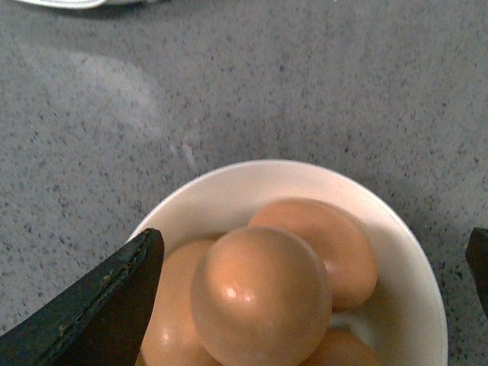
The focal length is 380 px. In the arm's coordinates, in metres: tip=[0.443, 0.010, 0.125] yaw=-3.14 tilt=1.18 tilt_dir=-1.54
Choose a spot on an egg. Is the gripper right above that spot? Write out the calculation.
Egg: pixel (262, 296)
Where the gripper would land: (307, 243)
Offset right in the image ≈ -0.012 m
Offset up in the image ≈ -0.015 m
Image right, in the arm's axes = (cos(yaw), sin(yaw)) = (cos(-3.14), sin(-3.14)) = (-1.000, -0.002)
Image up, in the arm's axes = (-sin(yaw), cos(yaw)) = (0.002, -1.000)
Move = offset right × image right + offset up × image up = -0.012 × (-1.000, -0.002) + (-0.015) × (0.002, -1.000) = (0.012, 0.015) m
Goal = tip + move = (0.443, 0.010) + (0.012, 0.015) = (0.455, 0.025) m
Length of the move = √(0.012² + 0.015²) = 0.019 m
Lined up (within 0.02 m)? 0.019 < 0.02, so yes
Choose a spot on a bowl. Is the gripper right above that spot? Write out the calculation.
Bowl: pixel (228, 200)
Where the gripper would land: (307, 243)
Offset right in the image ≈ -0.032 m
Offset up in the image ≈ 0.038 m
Image right, in the arm's axes = (cos(yaw), sin(yaw)) = (cos(-3.14), sin(-3.14)) = (-1.000, -0.002)
Image up, in the arm's axes = (-sin(yaw), cos(yaw)) = (0.002, -1.000)
Move = offset right × image right + offset up × image up = -0.032 × (-1.000, -0.002) + 0.038 × (0.002, -1.000) = (0.032, -0.038) m
Goal = tip + move = (0.443, 0.010) + (0.032, -0.038) = (0.475, -0.028) m
Length of the move = √(0.032² + (-0.038)²) = 0.050 m
Lined up (within 0.02 m)? 0.050 ≥ 0.02, so no
